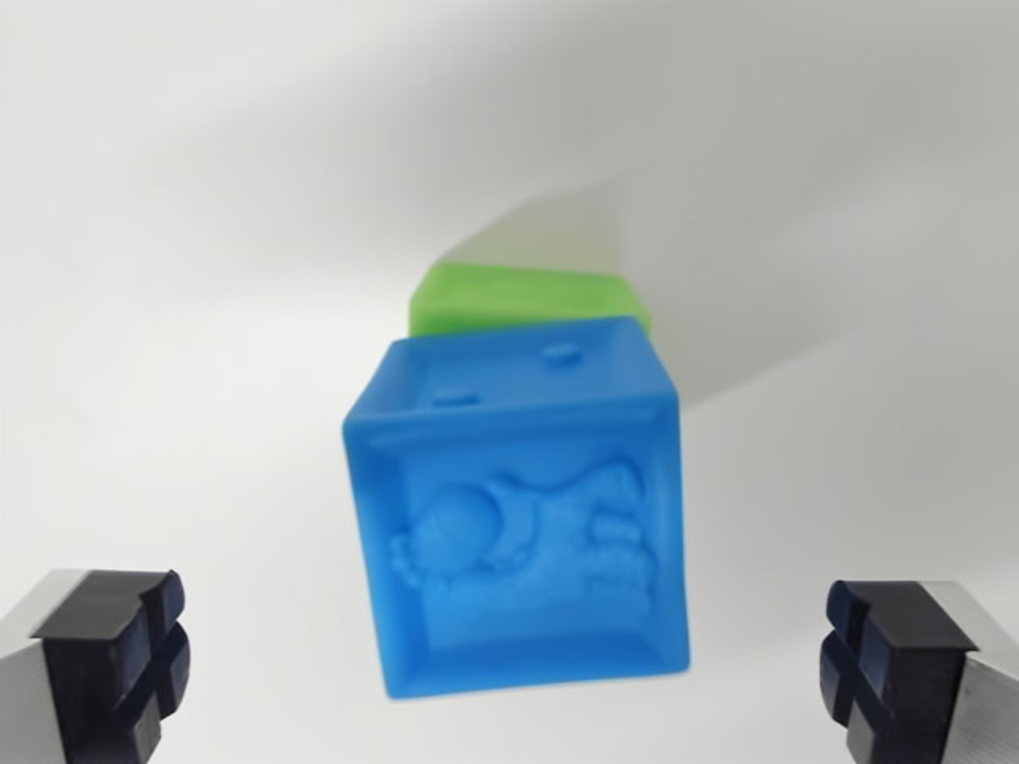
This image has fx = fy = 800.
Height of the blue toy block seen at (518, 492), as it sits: 10 cm
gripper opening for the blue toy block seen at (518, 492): 5 cm
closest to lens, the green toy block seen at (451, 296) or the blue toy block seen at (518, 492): the blue toy block
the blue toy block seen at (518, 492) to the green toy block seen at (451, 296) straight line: 6 cm
